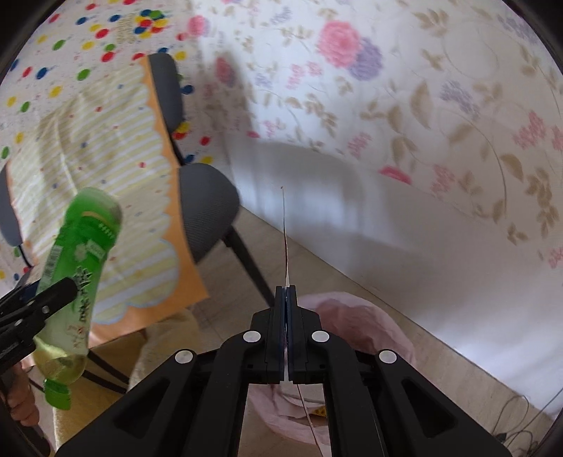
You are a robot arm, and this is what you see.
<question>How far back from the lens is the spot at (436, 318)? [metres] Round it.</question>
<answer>0.47</answer>
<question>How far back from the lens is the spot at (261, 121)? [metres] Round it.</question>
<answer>0.61</answer>
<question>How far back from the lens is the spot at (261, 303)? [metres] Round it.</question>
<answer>0.70</answer>
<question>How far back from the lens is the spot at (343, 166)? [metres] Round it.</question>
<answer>0.48</answer>
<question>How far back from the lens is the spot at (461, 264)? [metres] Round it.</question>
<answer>0.35</answer>
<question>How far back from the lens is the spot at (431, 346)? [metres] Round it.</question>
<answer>0.49</answer>
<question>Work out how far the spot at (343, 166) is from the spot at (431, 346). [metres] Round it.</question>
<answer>0.59</answer>
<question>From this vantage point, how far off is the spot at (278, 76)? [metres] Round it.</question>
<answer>0.44</answer>
